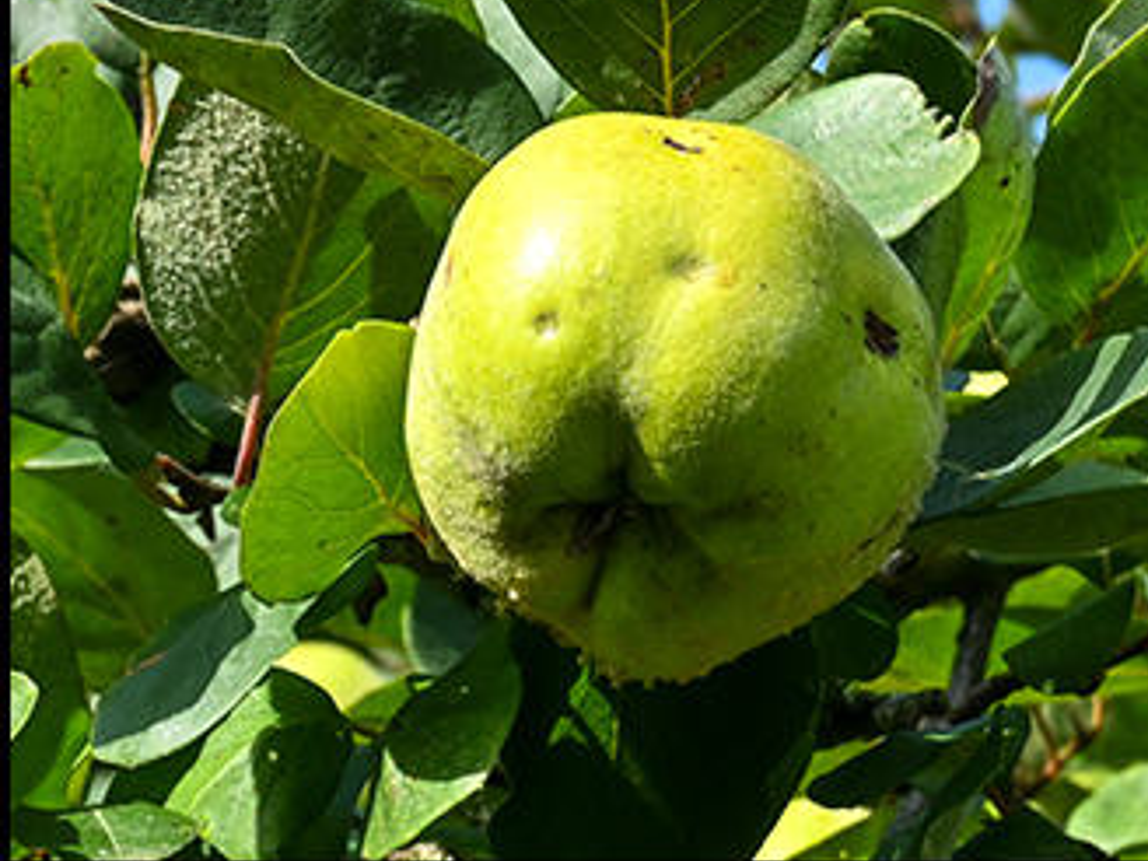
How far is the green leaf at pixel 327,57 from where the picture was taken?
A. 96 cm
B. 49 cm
B
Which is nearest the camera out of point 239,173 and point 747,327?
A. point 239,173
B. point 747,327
B
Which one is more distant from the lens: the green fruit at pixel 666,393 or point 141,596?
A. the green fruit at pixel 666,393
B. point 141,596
B
